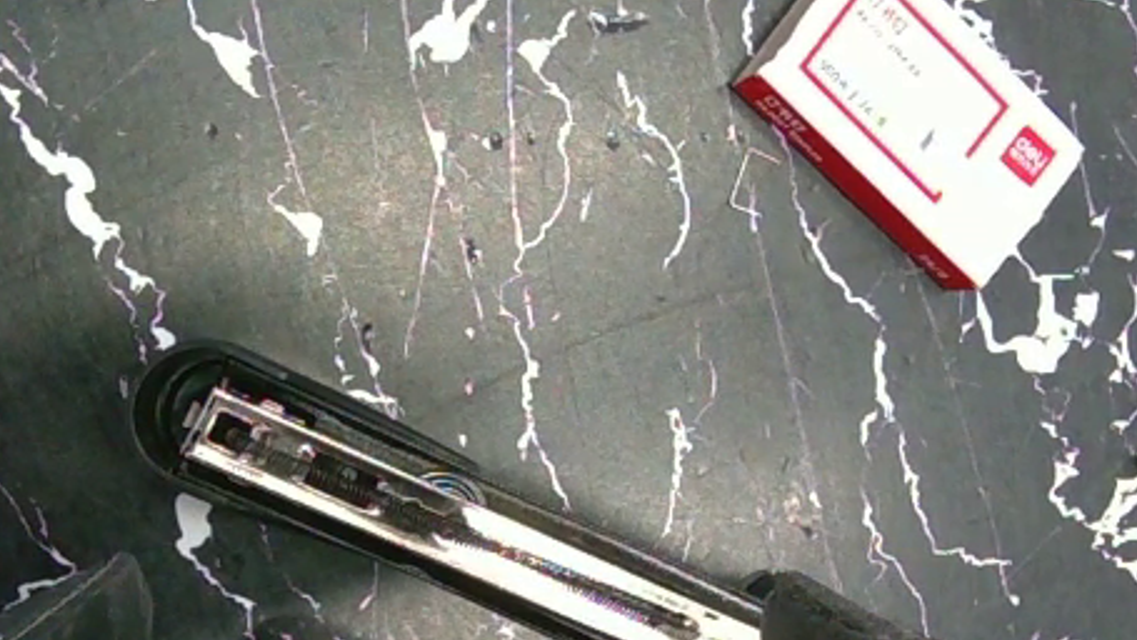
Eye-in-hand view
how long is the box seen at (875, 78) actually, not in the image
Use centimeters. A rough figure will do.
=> At its longest, the box seen at (875, 78) measures roughly 7 cm.
